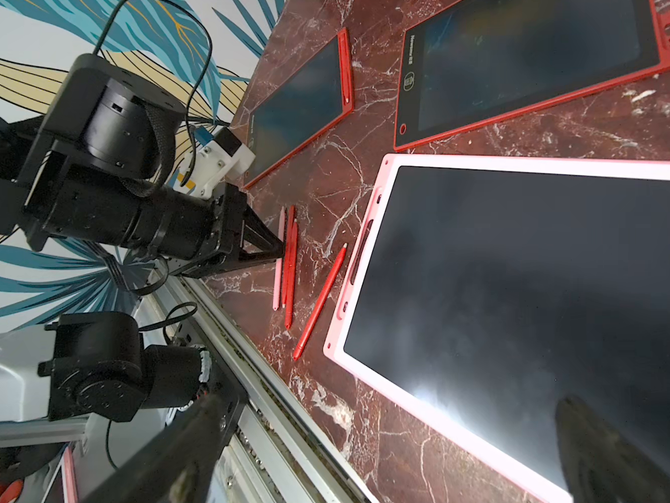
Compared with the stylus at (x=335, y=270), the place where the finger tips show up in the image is lower.
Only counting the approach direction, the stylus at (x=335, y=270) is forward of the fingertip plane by 216 mm.
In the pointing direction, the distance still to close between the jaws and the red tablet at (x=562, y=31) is 233 mm.
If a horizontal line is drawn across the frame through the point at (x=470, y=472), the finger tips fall above it.
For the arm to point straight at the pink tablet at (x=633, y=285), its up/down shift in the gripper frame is 27 mm down.
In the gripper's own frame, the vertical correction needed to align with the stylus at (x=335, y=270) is 105 mm down.
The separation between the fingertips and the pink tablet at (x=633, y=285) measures 166 mm.
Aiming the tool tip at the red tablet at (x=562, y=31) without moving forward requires 135 mm to the right and 91 mm up.
